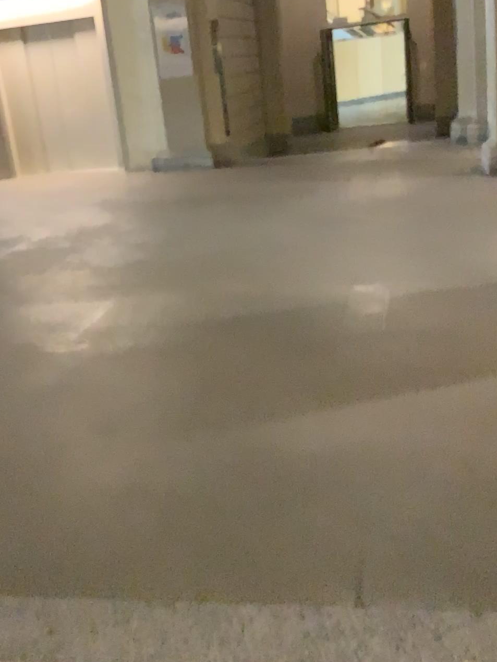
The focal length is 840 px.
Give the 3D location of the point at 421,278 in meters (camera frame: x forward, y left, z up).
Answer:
(4.66, -0.96, 0.29)

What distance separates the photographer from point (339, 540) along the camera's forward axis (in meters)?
2.29

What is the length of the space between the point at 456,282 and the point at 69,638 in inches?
122

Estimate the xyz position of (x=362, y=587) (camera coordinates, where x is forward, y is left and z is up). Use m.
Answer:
(2.09, -0.28, -0.63)

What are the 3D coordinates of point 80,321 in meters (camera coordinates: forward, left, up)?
(4.59, 0.93, 0.05)

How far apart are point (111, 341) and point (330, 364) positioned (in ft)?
4.00

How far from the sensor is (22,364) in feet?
13.1

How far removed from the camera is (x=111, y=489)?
271 centimetres

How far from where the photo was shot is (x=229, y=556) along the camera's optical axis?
2272 millimetres

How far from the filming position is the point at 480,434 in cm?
281

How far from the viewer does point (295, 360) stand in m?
3.67

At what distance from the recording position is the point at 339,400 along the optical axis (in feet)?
10.5

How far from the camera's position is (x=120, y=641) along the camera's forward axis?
1980 millimetres

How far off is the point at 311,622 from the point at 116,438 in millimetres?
1312

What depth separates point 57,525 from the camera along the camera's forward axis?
2525 mm
